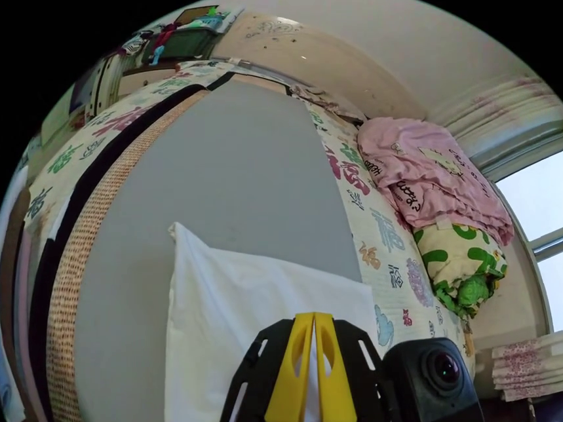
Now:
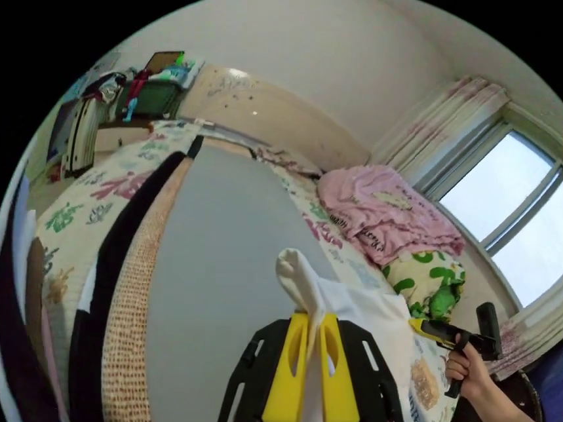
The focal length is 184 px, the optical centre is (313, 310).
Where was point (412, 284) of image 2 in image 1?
[445, 258]
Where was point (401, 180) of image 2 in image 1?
[456, 146]
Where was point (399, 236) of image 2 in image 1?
[442, 199]
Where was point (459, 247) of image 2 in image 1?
[507, 236]
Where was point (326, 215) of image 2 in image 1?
[360, 160]
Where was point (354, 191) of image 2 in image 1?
[398, 140]
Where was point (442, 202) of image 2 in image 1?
[498, 184]
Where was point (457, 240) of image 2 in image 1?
[507, 227]
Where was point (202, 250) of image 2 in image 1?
[174, 171]
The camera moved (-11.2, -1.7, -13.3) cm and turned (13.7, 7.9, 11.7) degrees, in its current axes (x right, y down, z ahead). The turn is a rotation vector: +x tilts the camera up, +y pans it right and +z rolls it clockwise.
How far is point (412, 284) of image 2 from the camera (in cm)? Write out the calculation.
Same point in image 1: (445, 258)
Lens distortion: too large to triangulate
Estimated depth ≈ 103.8 cm
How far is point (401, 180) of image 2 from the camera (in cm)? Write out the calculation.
Same point in image 1: (456, 146)
Lens distortion: too large to triangulate
Estimated depth ≈ 137.4 cm
